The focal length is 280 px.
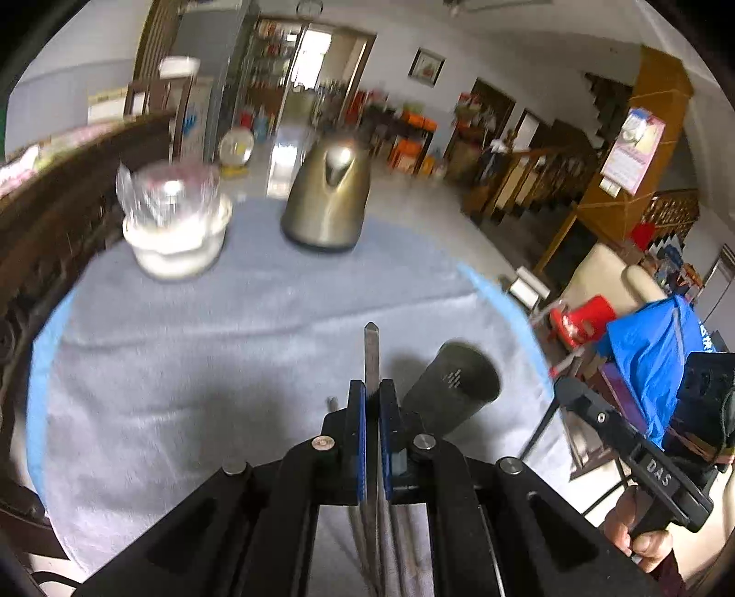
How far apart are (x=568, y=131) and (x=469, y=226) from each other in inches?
150.51

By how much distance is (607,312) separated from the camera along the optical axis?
123.3 cm

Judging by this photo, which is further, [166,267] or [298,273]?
[298,273]

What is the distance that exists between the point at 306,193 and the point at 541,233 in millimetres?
2863

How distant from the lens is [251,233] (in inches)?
20.20

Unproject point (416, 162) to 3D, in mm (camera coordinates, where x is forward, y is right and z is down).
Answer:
(3645, 725, -2230)

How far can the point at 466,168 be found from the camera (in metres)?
4.026

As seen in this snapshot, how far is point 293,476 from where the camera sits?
70mm

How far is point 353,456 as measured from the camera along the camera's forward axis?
3.28 inches

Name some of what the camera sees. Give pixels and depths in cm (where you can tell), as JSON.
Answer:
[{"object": "flat metal utensil handle", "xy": [371, 354]}, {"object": "brass-coloured kettle", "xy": [329, 198], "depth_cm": 44.9}, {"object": "white bowl", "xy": [172, 221], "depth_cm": 29.5}, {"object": "dark grey cup", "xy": [453, 391], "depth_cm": 26.5}, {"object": "round table", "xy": [230, 322], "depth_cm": 35.4}, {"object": "dark wooden bench", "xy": [60, 202]}]

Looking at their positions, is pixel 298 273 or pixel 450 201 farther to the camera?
pixel 450 201

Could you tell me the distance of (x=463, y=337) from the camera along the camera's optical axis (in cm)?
47.6

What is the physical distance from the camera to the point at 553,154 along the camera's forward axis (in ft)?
7.795

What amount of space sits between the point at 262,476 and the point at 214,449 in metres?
0.223

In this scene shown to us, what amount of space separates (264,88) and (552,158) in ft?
12.935

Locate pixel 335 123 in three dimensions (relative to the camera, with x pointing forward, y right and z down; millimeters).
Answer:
(3733, -503, -3063)

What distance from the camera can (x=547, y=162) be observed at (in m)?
2.452

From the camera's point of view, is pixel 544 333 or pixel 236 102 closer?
pixel 544 333
